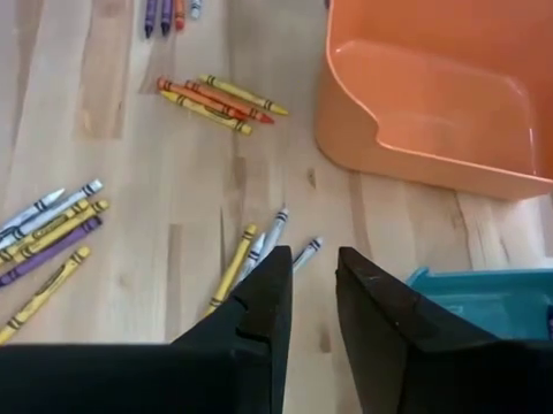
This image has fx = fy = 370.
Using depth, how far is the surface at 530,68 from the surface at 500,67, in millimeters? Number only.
29
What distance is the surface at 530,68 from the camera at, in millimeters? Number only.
390
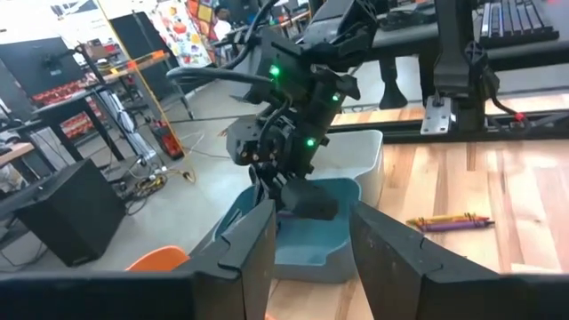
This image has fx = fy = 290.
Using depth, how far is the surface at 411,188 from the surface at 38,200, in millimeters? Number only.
2222
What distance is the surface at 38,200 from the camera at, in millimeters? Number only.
1801
